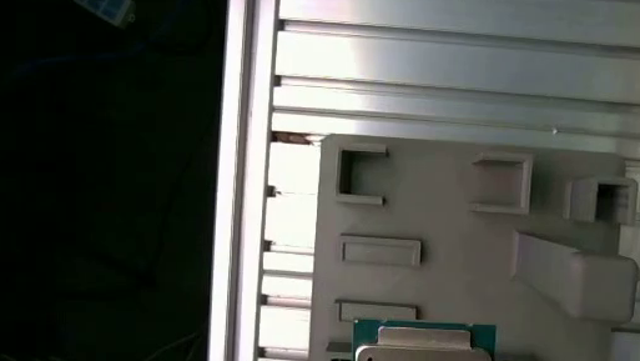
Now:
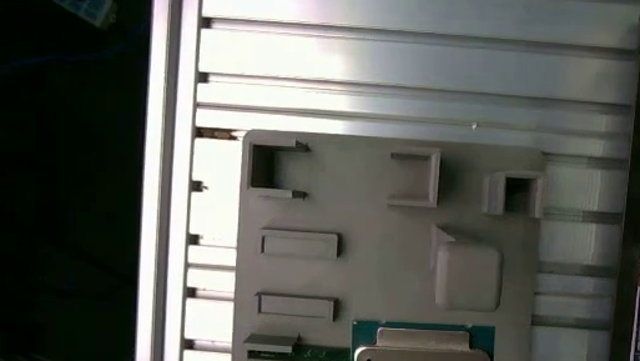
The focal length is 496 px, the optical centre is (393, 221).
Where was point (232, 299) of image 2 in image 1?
[309, 306]
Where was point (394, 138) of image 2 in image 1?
[475, 143]
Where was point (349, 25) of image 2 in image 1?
[428, 28]
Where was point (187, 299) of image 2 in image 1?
[261, 306]
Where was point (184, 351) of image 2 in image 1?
[257, 359]
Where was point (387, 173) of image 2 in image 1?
[468, 178]
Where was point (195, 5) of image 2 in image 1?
[271, 7]
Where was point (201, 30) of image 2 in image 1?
[278, 33]
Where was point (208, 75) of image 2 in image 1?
[283, 78]
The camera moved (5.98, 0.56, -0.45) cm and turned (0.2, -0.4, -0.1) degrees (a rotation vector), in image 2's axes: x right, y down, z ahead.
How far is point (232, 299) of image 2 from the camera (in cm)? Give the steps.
In image 1: (309, 306)
Lens distortion: small
Corrected for the turn = (309, 306) rotated by (-0.2, 0.4, 0.1) degrees = (312, 308)
Disparity in x = 312 - 232 = 80 px
Pixels from centre = 312 - 393 = -81 px
Depth = (focal length * move right - pixels from centre * move ahead) / disparity = (496 * 5.98 - (-81) * (-0.45)) / 80 = (2966.08 - 36.45) / 80 = 2929.63 / 80 = 36.6 cm
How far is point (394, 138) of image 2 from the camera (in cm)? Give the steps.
In image 1: (475, 143)
Lens distortion: small
Corrected for the turn = (475, 143) rotated by (-0.2, 0.4, 0.1) degrees = (479, 145)
Disparity in x = 479 - 394 = 85 px
Pixels from centre = 479 - 393 = 86 px
Depth = (focal length * move right - pixels from centre * move ahead) / disparity = (496 * 5.98 - 86 * (-0.45)) / 85 = (2966.08 - (-38.7)) / 85 = 3004.78 / 85 = 35.4 cm
